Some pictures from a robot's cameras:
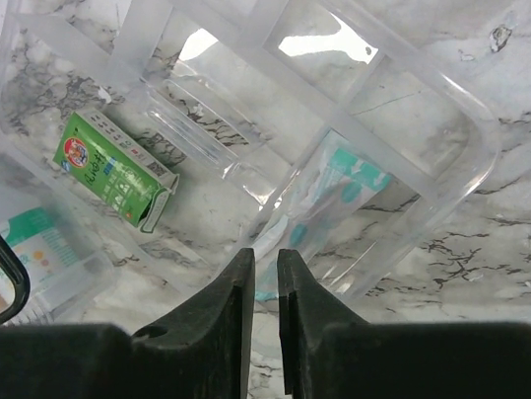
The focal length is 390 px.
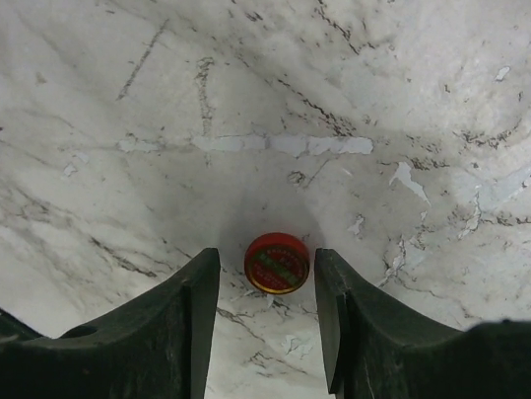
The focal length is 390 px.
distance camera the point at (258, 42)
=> 12.3 cm
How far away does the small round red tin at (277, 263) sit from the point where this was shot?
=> 14.9 cm
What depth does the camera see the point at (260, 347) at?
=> 18.0 cm
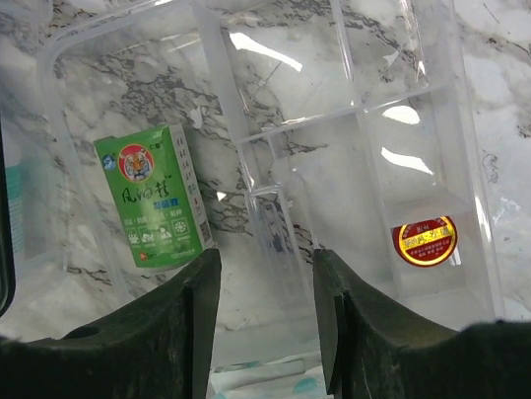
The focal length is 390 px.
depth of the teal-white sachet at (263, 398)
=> 18.3 cm
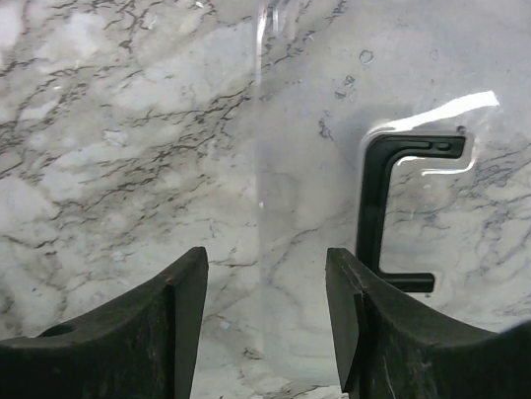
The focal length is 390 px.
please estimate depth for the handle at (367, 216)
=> 19.5 cm
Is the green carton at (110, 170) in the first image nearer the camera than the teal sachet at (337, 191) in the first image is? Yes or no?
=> no
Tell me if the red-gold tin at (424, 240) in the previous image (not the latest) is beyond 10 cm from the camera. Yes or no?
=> yes
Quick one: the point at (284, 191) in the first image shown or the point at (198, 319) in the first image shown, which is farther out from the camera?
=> the point at (284, 191) in the first image shown
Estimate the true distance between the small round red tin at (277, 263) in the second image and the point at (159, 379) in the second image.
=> 8.1 cm
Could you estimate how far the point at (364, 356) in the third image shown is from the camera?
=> 6.0 cm
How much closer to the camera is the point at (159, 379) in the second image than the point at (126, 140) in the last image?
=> 11.7 cm
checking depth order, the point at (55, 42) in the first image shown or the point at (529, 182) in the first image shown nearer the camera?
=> the point at (529, 182) in the first image shown
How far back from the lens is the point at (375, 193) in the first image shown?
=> 16.3 cm
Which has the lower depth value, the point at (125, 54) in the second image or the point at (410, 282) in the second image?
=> the point at (125, 54) in the second image
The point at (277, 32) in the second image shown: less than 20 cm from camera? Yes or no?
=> yes
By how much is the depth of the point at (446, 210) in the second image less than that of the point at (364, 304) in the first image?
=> 5.6 cm
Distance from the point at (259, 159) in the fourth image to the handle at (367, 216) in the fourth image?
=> 6.1 cm
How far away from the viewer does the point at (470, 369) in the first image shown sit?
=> 3.1 cm
